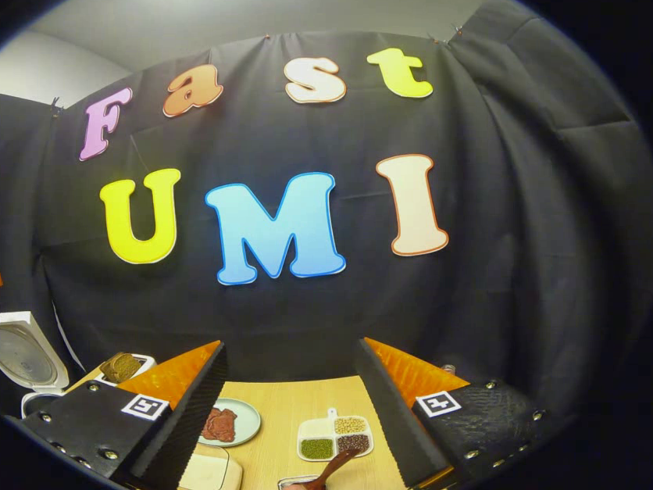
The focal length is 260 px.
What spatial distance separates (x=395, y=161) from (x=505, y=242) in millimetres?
410

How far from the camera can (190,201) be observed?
58.4cm

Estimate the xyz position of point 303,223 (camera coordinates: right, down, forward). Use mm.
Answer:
(-55, -59, 599)

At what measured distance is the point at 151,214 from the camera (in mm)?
574

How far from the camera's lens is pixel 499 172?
592mm

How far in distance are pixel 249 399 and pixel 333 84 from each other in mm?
1039

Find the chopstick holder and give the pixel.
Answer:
(287, 485)

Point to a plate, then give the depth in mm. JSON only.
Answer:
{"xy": [246, 420], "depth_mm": 433}

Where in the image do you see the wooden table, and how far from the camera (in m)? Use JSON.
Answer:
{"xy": [288, 393], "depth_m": 0.555}

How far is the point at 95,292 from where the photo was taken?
21.71 inches

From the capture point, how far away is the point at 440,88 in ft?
2.037

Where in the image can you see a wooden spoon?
[327, 471]

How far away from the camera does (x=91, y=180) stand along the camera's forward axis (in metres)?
0.542

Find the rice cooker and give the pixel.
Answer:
(23, 359)

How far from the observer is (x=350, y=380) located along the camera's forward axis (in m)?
0.592

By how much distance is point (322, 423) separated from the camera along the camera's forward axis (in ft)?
1.389

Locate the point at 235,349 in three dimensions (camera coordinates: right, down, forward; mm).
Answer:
(-239, 331, 603)

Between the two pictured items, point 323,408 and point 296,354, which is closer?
point 323,408

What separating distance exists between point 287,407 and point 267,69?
1.100 meters

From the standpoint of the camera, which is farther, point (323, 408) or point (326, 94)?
point (326, 94)

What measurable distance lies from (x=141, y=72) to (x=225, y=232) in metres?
0.866
